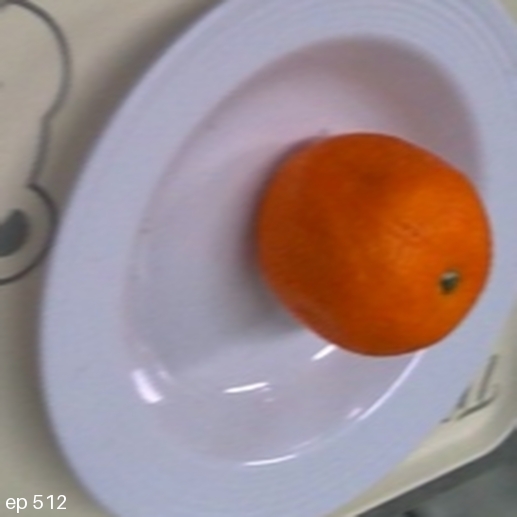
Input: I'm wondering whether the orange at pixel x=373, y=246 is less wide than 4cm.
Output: no
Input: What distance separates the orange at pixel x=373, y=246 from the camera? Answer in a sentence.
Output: The distance between the lens and the orange at pixel x=373, y=246 is 28.7cm.
